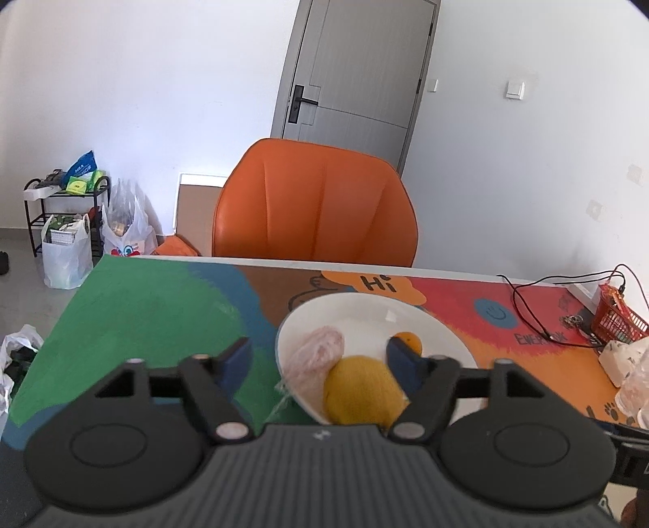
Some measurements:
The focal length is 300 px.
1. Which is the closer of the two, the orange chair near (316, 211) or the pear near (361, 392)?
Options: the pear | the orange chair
the pear
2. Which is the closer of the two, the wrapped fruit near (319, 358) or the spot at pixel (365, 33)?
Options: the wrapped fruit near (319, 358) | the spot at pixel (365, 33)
the wrapped fruit near (319, 358)
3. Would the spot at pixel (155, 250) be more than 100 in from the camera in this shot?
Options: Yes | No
No
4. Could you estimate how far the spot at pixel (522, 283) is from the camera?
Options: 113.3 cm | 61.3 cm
61.3 cm
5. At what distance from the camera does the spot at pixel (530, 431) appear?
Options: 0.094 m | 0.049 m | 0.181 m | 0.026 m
0.049 m
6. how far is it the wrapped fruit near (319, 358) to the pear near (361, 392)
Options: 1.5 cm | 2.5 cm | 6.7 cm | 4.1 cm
4.1 cm
